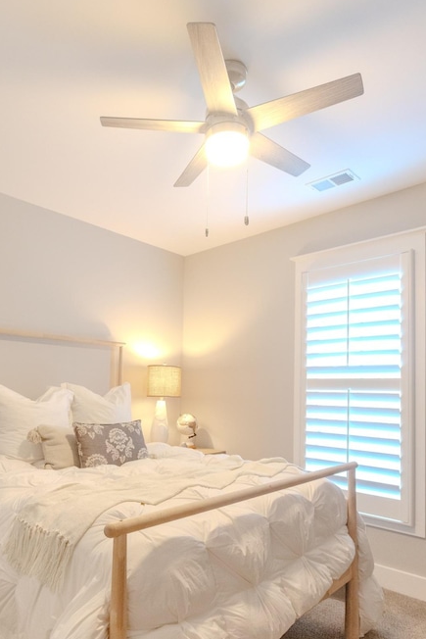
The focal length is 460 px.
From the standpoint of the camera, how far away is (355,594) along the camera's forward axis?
7.00 ft

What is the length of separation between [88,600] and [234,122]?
1776mm

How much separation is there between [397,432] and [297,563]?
1.54m

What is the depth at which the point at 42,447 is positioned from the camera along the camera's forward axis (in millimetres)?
2542

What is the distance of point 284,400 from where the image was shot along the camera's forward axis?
366 centimetres

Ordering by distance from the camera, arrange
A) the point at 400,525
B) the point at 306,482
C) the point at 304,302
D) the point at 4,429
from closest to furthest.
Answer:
the point at 306,482 < the point at 4,429 < the point at 400,525 < the point at 304,302

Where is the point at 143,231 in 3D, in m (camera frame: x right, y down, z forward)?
(-0.59, -0.72, 3.96)

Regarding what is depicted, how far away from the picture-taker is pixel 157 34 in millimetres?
1907

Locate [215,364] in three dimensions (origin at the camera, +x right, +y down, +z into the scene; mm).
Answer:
(21, 416, 4179)

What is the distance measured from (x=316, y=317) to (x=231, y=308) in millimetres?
863

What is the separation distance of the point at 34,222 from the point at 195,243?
1.45 metres

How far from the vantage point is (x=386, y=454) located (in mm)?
3036

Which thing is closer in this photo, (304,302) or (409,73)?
(409,73)

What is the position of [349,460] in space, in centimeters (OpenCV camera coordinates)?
(95, 99, 320)

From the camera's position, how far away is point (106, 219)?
368 centimetres

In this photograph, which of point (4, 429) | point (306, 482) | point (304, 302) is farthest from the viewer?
point (304, 302)

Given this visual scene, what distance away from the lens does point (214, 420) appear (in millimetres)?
4103

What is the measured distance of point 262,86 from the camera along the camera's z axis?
223 centimetres

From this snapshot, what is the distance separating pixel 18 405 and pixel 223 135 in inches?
71.8

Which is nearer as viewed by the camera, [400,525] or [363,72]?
[363,72]

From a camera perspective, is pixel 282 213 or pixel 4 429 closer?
pixel 4 429

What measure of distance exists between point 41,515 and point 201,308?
3.05m

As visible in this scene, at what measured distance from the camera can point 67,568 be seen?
1274 mm
